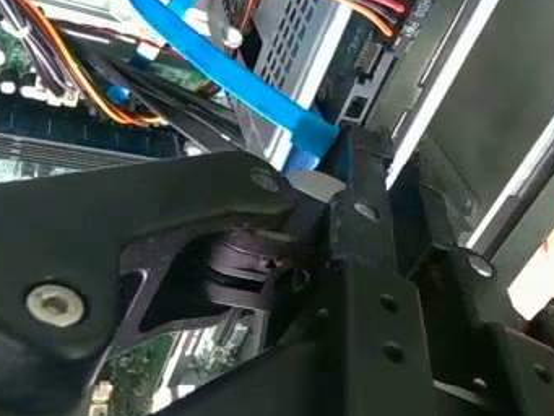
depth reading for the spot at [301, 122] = 15.4 cm
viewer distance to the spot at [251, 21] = 26.0 cm
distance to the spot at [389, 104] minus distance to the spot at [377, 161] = 6.2 cm
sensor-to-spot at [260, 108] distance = 15.6 cm
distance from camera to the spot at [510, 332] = 9.6 cm
